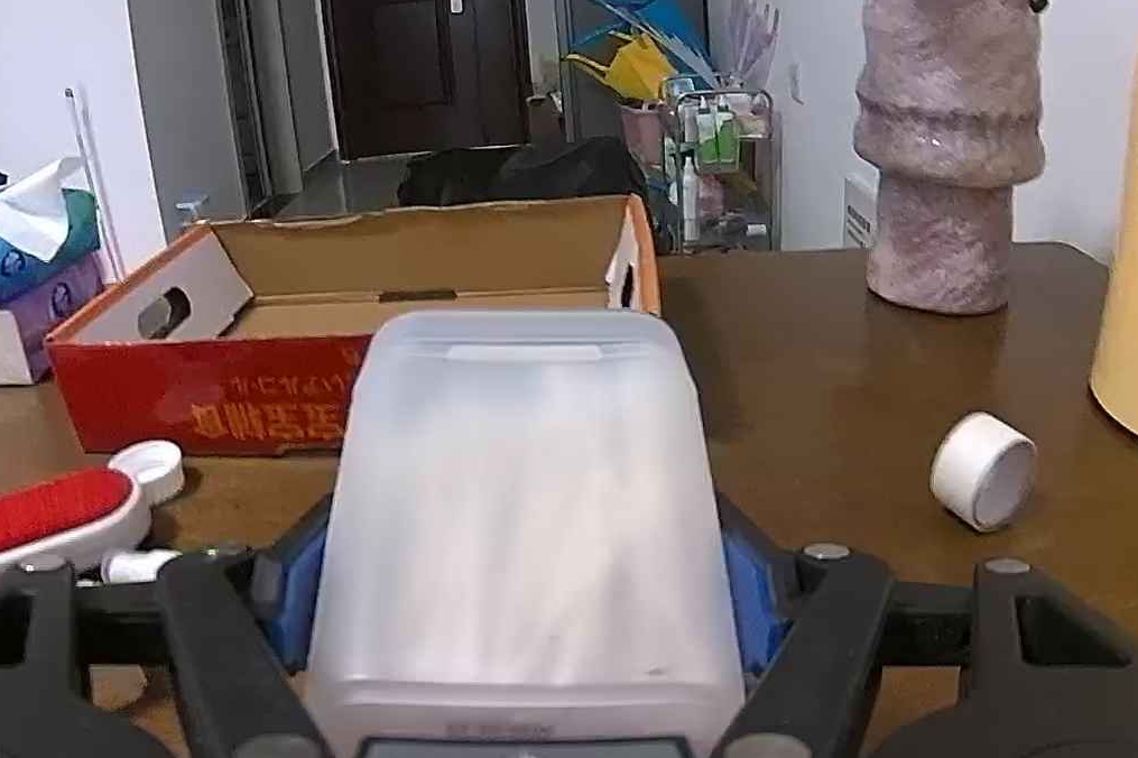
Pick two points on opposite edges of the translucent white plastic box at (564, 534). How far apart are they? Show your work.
Physical size ≈ 5.4 cm
Edges: (325, 539), (721, 531)
Apparent size = √((721 - 325)² + (539 - 531)²) = 396 px
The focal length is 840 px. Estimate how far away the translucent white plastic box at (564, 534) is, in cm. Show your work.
Depth = focal length × physical size / apparent size = 840 × 5.4 / 396 = 11.5 cm
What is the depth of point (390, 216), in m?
0.600
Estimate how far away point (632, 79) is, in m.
2.572
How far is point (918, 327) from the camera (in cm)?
50.8
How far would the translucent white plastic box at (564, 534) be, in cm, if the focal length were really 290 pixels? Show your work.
Depth = focal length × physical size / apparent size = 290 × 5.4 / 396 = 4.0 cm
